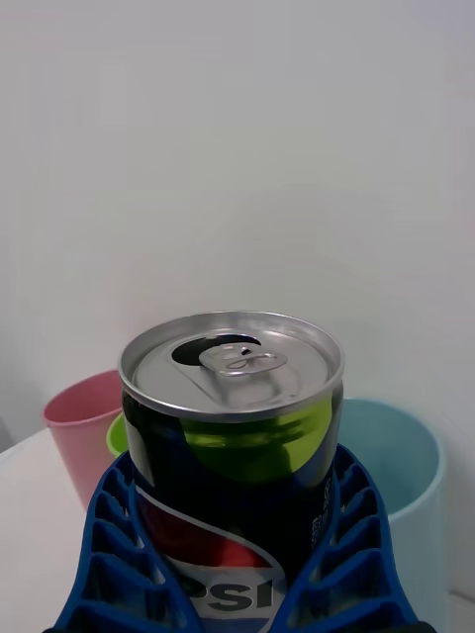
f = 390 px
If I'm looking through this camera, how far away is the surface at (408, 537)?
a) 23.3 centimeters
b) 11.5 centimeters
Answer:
a
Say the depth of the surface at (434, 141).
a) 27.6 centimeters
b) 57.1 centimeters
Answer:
a
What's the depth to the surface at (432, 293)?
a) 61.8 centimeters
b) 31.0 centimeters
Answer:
b
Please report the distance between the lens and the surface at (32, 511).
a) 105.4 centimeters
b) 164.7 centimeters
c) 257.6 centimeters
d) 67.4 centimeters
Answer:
d
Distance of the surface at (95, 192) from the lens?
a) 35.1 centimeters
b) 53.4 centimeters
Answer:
b
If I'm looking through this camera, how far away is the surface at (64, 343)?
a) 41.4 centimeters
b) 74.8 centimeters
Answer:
b
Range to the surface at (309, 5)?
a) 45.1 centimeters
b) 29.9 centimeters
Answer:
b
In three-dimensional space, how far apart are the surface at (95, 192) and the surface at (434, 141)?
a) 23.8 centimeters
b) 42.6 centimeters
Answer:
b
